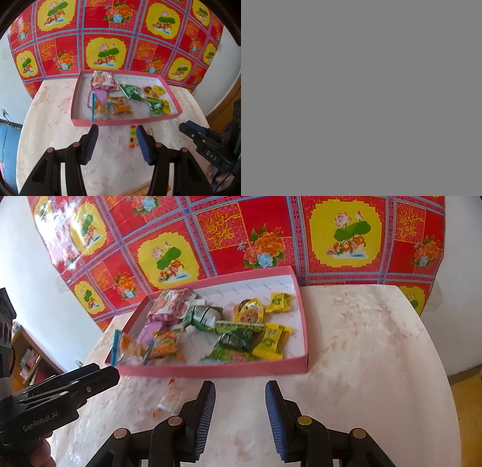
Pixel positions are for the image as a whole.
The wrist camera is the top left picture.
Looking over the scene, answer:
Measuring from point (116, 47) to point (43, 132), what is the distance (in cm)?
28.5

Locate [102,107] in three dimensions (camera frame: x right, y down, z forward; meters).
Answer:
(-0.027, 0.010, 0.177)

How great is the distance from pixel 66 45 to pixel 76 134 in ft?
0.76

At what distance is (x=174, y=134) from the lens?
197 millimetres

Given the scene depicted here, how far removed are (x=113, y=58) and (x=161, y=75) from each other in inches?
7.83

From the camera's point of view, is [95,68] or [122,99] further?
[95,68]

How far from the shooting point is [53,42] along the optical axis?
0.17 m

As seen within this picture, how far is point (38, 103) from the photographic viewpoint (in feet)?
0.62

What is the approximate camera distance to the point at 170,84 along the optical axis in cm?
35.7

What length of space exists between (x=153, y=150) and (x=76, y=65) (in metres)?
0.29

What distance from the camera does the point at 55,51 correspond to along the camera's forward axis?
0.19 metres

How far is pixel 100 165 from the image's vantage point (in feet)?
0.45

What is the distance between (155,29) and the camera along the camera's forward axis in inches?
7.07

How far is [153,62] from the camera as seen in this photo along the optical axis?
10.64 inches

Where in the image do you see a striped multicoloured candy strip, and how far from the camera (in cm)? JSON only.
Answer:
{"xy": [133, 136], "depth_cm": 17.7}

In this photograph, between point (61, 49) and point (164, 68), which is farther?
point (164, 68)

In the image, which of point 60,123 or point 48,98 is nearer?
point 60,123

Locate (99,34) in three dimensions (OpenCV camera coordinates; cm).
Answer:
(-4.4, -17.5, 18.8)

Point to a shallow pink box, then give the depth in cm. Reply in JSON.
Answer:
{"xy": [120, 121], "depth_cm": 18.0}
